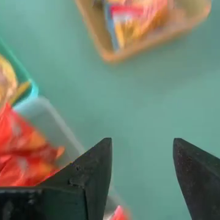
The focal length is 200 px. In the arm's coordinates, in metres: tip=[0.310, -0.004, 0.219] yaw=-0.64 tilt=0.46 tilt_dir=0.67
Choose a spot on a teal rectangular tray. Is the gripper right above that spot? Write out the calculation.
Teal rectangular tray: pixel (20, 68)
Going straight down, the gripper lands at: (114, 136)
Gap right in the picture ≈ -0.148 m
Gap up in the picture ≈ 0.105 m
Picture right, in the arm's axes = (cos(yaw), sin(yaw)) = (cos(-0.64), sin(-0.64)) = (0.802, -0.597)
Picture up, in the arm's axes = (-sin(yaw), cos(yaw)) = (0.597, 0.802)
Move = gap right × picture right + gap up × picture up = -0.148 × (0.802, -0.597) + 0.105 × (0.597, 0.802) = (-0.056, 0.173) m
New position = tip + move = (0.310, -0.004) + (-0.056, 0.173) = (0.254, 0.169) m
Distance to move = √((-0.056)² + 0.173²) = 0.182 m
Lined up (within 0.02 m)? 0.182 ≥ 0.02, so no
